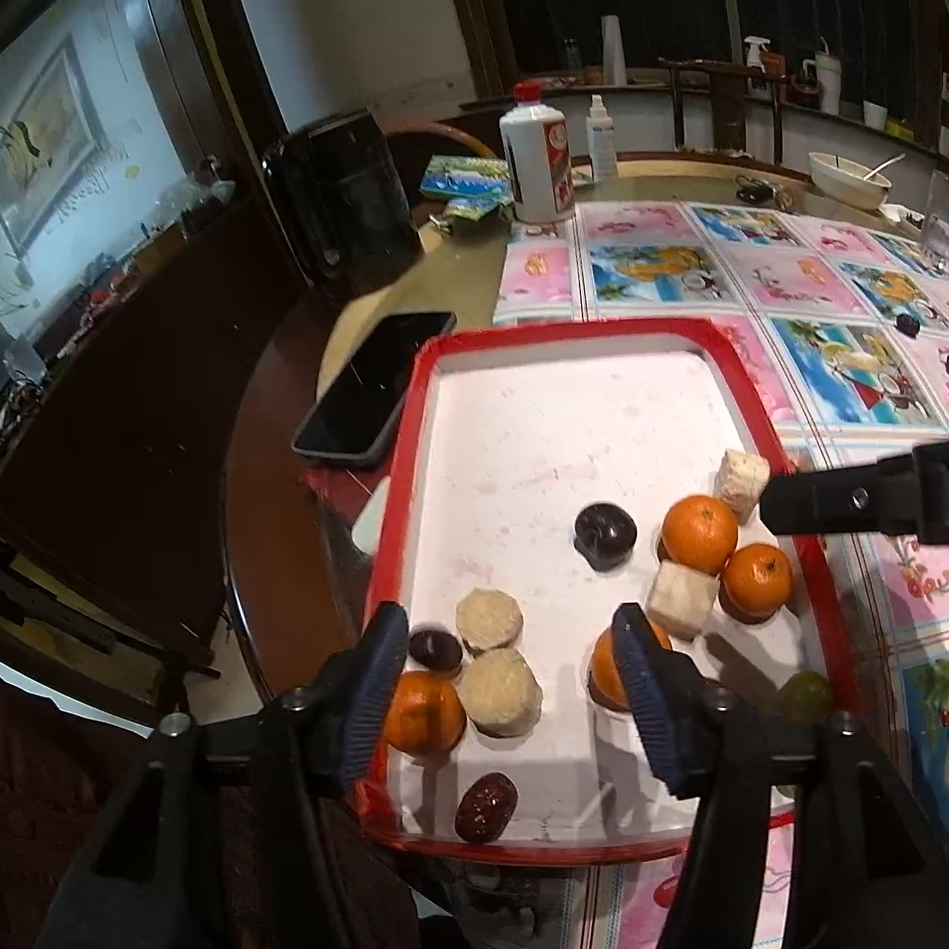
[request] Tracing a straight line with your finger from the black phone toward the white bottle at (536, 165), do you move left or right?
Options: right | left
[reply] right
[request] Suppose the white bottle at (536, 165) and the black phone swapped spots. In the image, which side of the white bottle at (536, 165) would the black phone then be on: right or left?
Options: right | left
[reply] right
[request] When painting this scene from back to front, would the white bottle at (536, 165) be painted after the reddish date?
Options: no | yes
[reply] no
